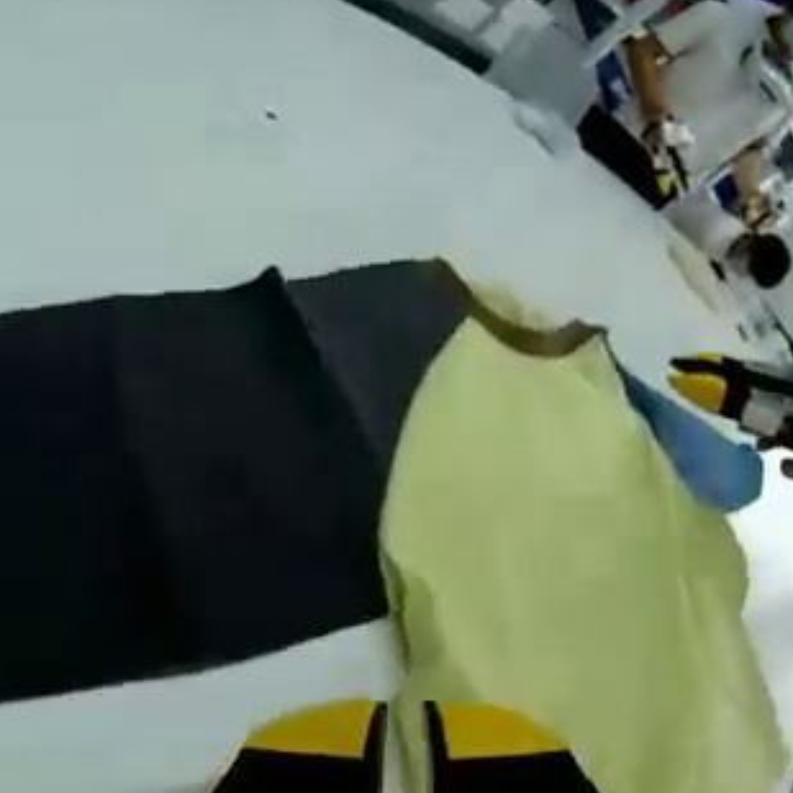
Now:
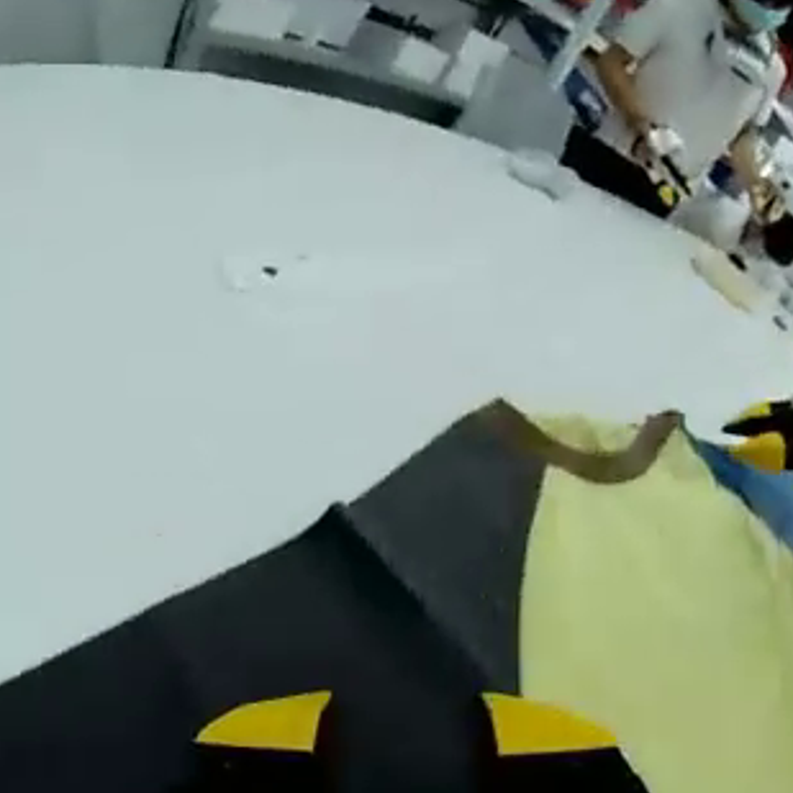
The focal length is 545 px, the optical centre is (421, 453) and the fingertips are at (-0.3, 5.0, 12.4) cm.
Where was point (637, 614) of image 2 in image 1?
[521, 458]
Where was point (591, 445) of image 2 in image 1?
[514, 317]
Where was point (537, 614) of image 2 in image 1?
[427, 416]
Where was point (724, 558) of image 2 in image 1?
[619, 462]
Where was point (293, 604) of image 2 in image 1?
[217, 333]
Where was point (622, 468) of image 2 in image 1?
[537, 345]
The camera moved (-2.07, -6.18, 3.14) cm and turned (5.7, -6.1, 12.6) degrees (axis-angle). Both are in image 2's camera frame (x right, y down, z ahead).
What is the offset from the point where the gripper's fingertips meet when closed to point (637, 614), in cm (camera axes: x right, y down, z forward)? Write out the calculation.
Same point in image 1: (521, 458)
Lens distortion: too large to triangulate
Depth by eye ≈ 23.6 cm
Right of the camera ≈ 10.2 cm
Down from the camera ≈ 7.6 cm
From the fingertips = (right, down, depth) - fingertips = (10.2, 7.6, 23.6) - (-0.3, 5.0, 12.4) = (10.5, 2.6, 11.2) cm
Is that point where the fingertips would close? no
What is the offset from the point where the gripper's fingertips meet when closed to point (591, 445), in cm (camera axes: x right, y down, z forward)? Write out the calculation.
Same point in image 1: (514, 317)
Lens distortion: small
Without the rotation = (514, 317) rotated by (-5.7, 6.1, -12.6) degrees = (546, 348)
Parallax in y = 348 - 445 = -97 px
Pixels from centre = 348 - 453 = -105 px
Depth = (focal length * move down - pixels from centre * move ahead) / parallax = (545 * (-6.18) - (-105) * 3.14) / (-97) = (-3368.1 - (-329.7)) / (-97) = -3038.4 / (-97) = 31.3 cm
Right of the camera ≈ 10.1 cm
Down from the camera ≈ -0.5 cm
From the fingertips = (right, down, depth) - fingertips = (10.1, -0.5, 31.3) - (-0.3, 5.0, 12.4) = (10.4, -5.5, 18.9) cm
Is that point where the fingertips would close? no
